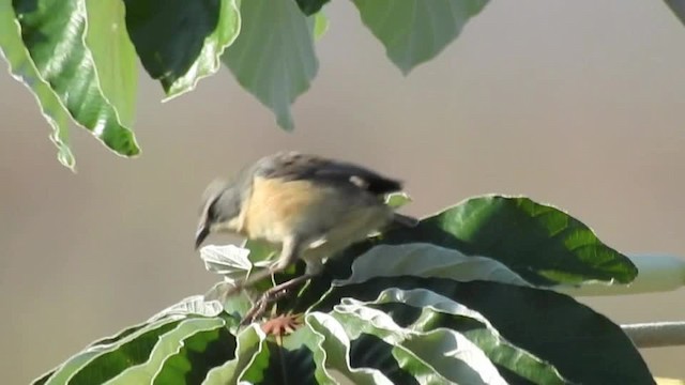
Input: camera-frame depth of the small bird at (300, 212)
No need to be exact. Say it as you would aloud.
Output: thirty-three inches
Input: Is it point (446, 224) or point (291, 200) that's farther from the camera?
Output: point (291, 200)
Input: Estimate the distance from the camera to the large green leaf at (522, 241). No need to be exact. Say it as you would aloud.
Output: twenty-eight inches
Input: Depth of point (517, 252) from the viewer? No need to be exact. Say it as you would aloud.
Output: twenty-eight inches
